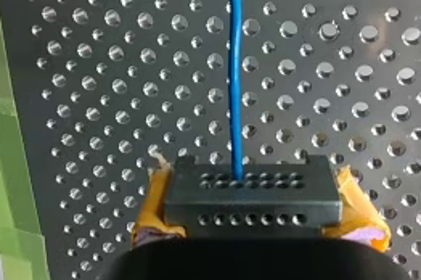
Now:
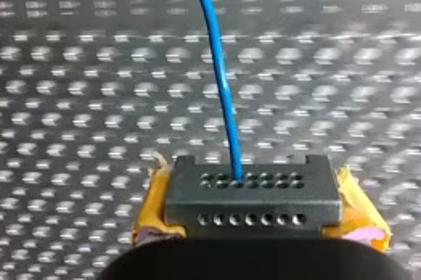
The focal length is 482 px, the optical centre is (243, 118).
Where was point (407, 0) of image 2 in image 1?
out of view
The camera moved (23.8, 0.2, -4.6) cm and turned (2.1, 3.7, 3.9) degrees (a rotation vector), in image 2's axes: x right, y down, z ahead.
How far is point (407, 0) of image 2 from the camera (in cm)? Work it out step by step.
In image 1: out of view, so can't triangulate
Depth ≈ 23.1 cm
